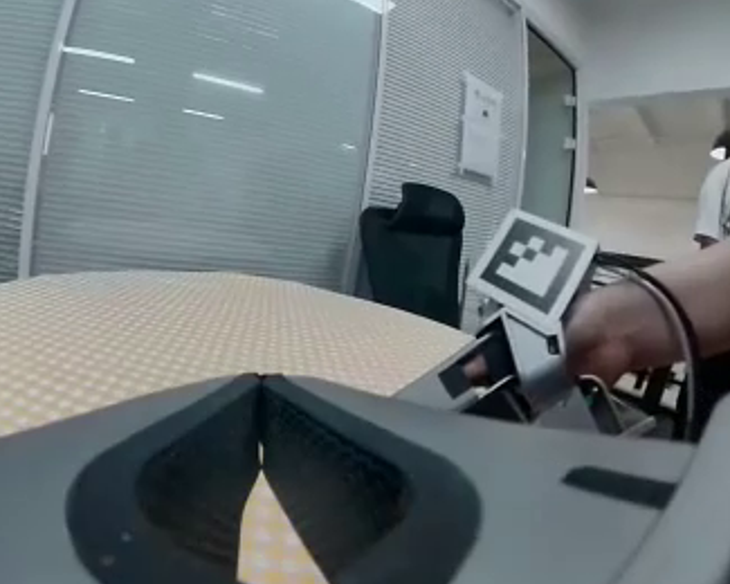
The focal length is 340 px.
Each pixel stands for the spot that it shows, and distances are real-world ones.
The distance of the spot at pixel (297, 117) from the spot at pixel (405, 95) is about 20.2 inches.
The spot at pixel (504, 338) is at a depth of 9.3 inches.
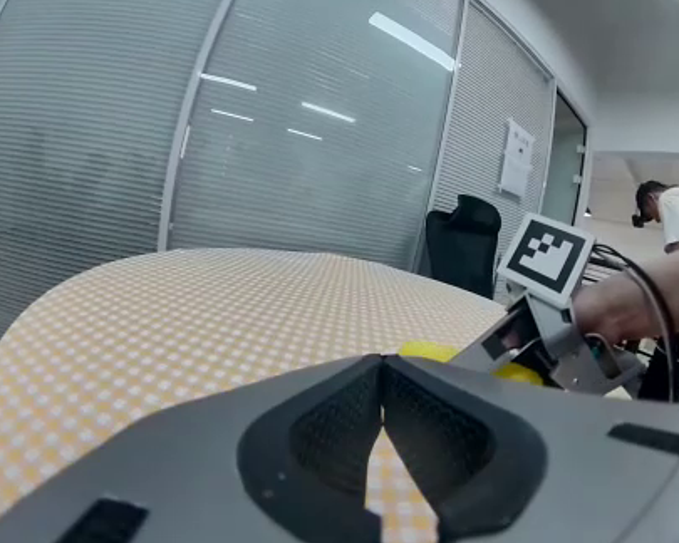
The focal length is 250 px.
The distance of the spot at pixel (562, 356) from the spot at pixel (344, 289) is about 19.1 inches.
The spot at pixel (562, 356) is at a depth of 6.1 inches.
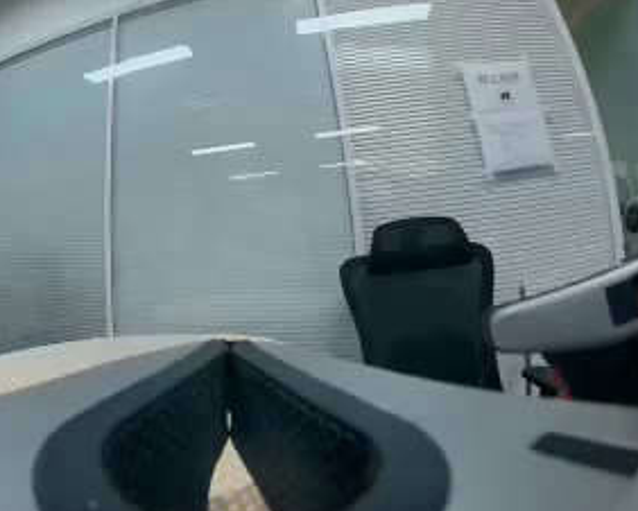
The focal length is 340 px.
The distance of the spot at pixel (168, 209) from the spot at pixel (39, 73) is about 49.4 inches.
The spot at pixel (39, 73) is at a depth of 52.6 inches.
